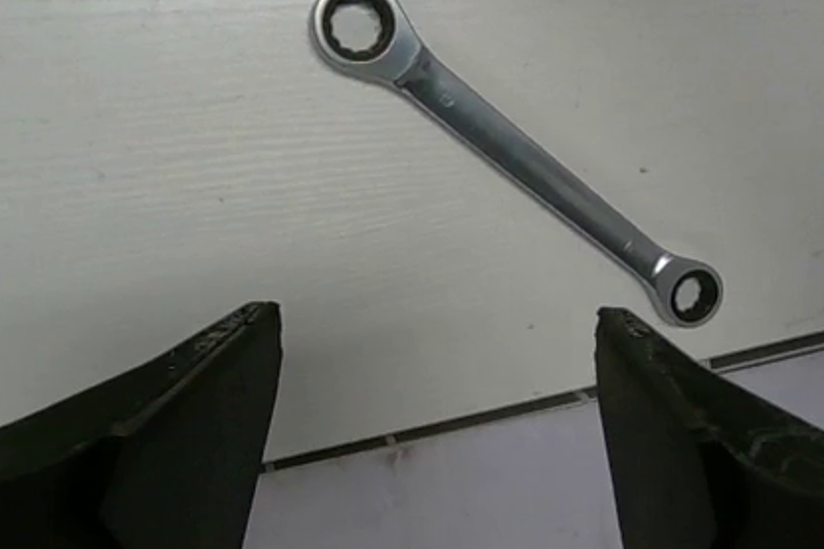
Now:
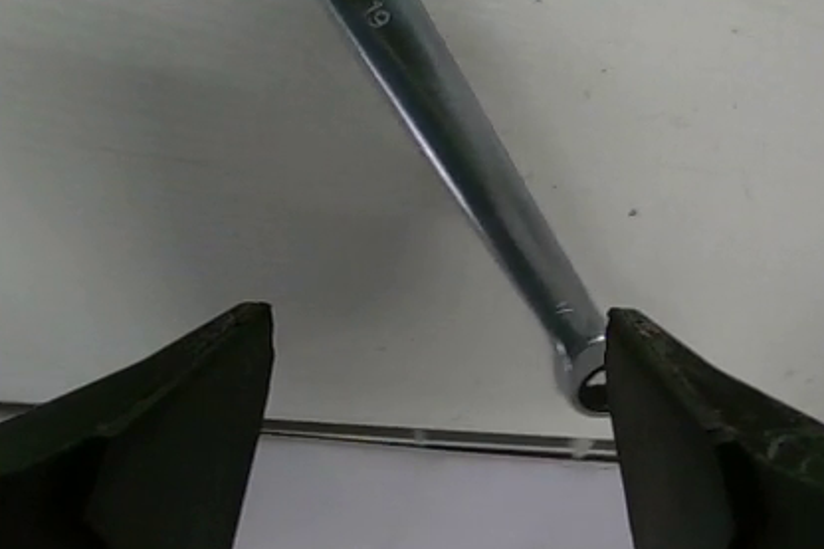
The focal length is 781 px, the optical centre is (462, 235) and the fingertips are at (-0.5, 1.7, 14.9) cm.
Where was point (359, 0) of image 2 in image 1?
[435, 95]
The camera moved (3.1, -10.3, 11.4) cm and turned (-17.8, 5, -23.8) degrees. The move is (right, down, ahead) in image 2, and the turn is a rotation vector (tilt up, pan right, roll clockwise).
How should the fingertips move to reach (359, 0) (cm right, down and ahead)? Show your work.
In image 1: (435, 95)
Lens distortion: small
Corrected for the turn = (435, 95) rotated by (17.8, -5, 23.8) degrees = (481, -187)
Disparity in y = -187 − 0 = -187 px
Pixels from centre = -187 − 235 = -422 px
Depth = (focal length × move down − pixels from centre × move ahead) ÷ disparity = (781 × (-10.3) − (-422) × 11.4) ÷ (-187) = (-8044.3 − (-4810.8)) ÷ (-187) = -3233.5 ÷ (-187) = 17.3 cm
Right of the camera = (x − centre x) × depth ÷ focal length = (359 − 462) × 17.3 ÷ 781 = -2.3 cm
Down from the camera = (y − centre y) × depth ÷ focal length = (0 − 235) × 17.3 ÷ 781 = -5.2 cm
Offset = (right, down, depth) − fingertips = (-2.3, -5.2, 17.3) − (-0.5, 1.7, 14.9) = (-1.8, -6.9, 2.4) cm
If I closed now, would that point be between the fingertips? no
